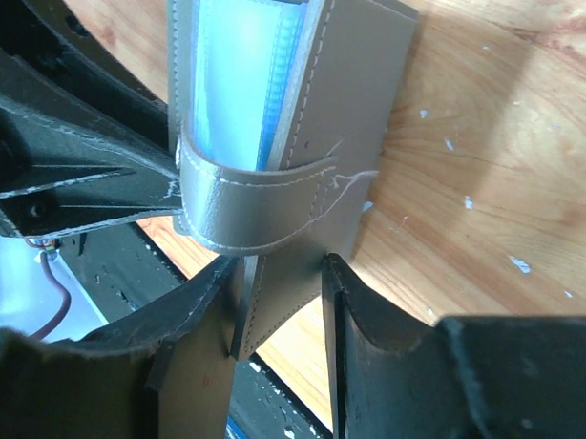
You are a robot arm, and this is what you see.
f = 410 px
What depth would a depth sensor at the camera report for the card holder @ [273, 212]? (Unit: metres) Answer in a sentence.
Seen from the camera, the card holder @ [273, 212] lies at a depth of 0.108 m.
